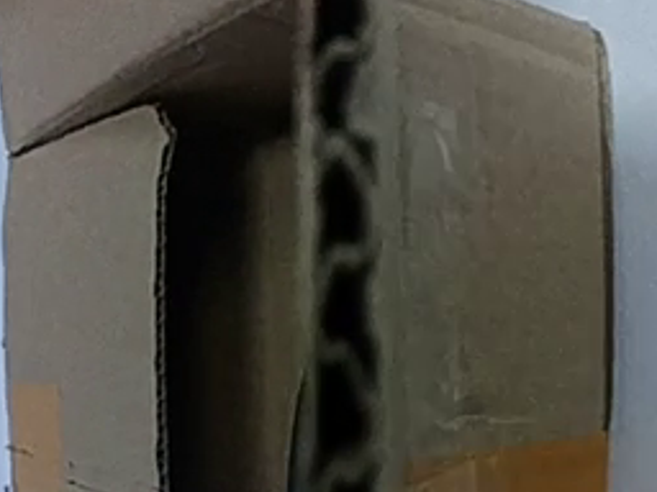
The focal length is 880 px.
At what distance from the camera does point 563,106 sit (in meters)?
0.19

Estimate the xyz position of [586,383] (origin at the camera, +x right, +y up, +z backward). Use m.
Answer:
(0.058, -0.030, -0.188)

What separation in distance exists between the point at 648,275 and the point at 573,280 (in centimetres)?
2.4

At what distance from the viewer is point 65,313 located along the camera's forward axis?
30.4 centimetres

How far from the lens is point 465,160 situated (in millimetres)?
164

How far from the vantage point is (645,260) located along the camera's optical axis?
0.647ft

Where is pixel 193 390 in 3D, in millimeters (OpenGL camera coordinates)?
(-49, -51, -309)

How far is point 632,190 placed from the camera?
20.2 centimetres

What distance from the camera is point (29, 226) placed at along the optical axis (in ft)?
1.10

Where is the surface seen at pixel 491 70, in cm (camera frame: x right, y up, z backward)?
(3.2, 3.6, -17.2)

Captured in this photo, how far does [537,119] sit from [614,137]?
35 millimetres

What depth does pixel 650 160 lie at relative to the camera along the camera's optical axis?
0.20 meters

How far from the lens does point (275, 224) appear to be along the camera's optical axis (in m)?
0.28

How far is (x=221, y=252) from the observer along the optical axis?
301 mm
